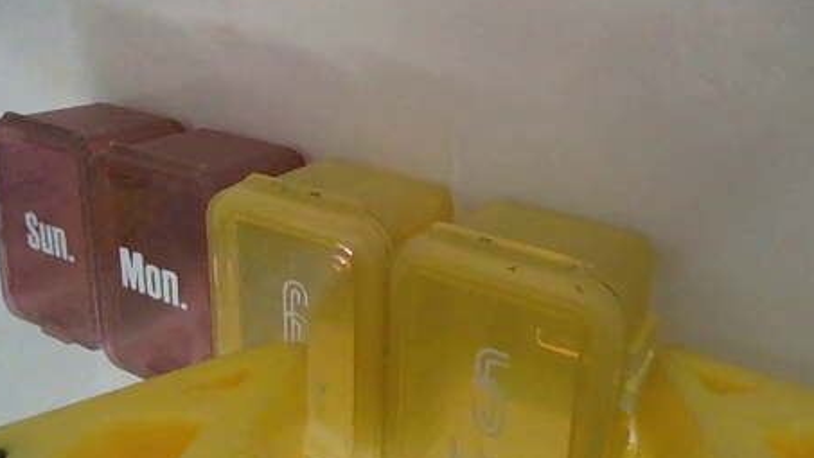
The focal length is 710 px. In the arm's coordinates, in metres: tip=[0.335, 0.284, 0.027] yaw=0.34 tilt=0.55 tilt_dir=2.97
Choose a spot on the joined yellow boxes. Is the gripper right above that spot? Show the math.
Joined yellow boxes: at (496, 396)
Where the gripper would land: (475, 376)
Gap right in the picture ≈ 0.008 m
Gap up in the picture ≈ 0.006 m, after correcting for the viewing angle (in raw pixels, the point is below the landing spot)
Picture right, in the arm's axes = (cos(yaw), sin(yaw)) = (cos(0.34), sin(0.34)) = (0.943, 0.333)
Picture up, in the arm's axes = (-sin(yaw), cos(yaw)) = (-0.333, 0.943)
Move = gap right · picture right + gap up · picture up = 0.008 · (0.943, 0.333) + 0.006 · (-0.333, 0.943) = (0.006, 0.008) m
Target = tip + move = (0.335, 0.284) + (0.006, 0.008) = (0.341, 0.292) m
Distance to move = √(0.006² + 0.008²) = 0.010 m
Lined up (within 0.02 m)? 0.010 < 0.02, so yes
